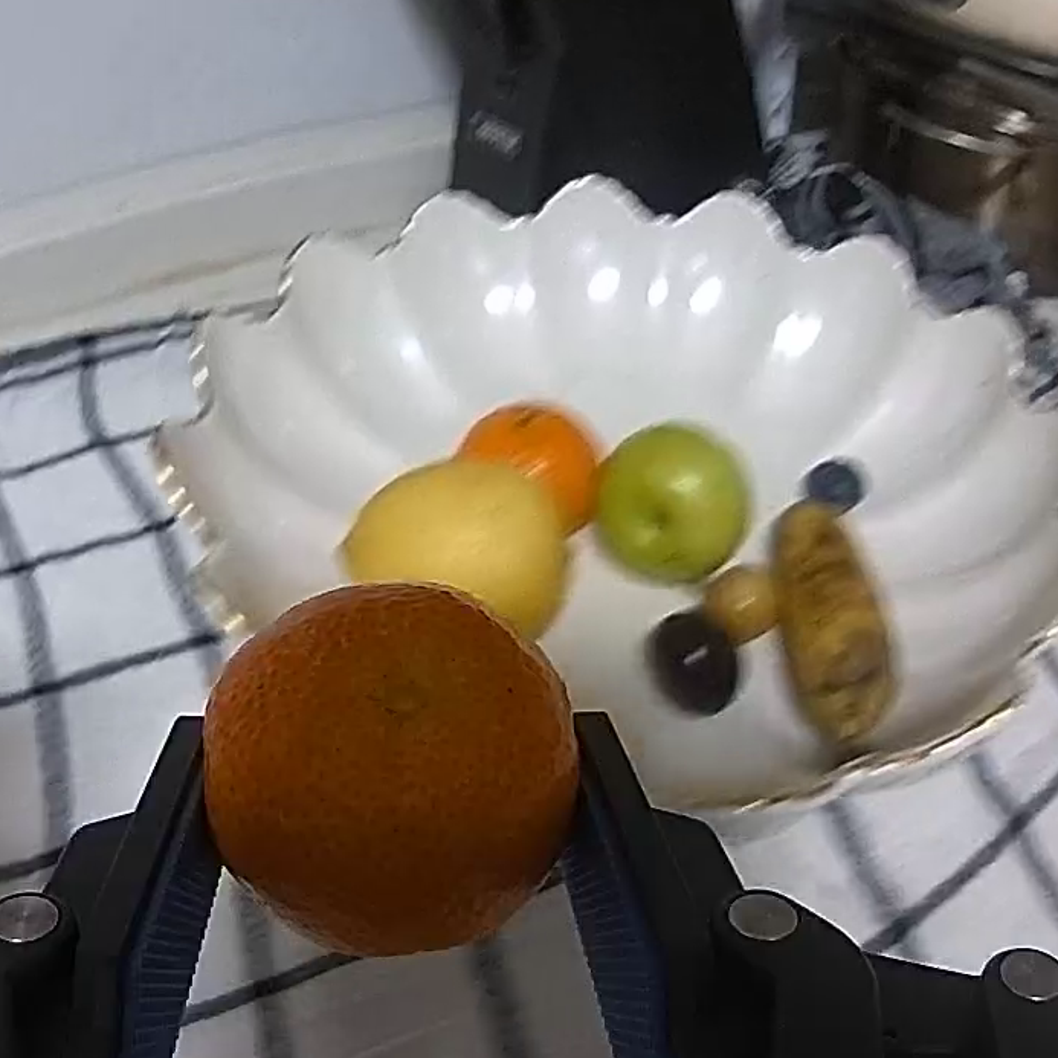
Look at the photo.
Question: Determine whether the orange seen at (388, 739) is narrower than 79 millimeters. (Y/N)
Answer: Y

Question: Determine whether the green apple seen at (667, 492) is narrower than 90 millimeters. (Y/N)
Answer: Y

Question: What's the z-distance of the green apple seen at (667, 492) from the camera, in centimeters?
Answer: It's roughly 27 centimeters from the lens.

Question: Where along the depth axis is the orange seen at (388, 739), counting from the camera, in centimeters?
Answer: Approximately 10 centimeters.

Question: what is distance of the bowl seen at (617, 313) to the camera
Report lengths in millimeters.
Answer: Approximately 373 millimeters.

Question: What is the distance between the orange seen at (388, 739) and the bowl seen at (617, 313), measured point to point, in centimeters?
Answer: About 31 centimeters, straight-line.

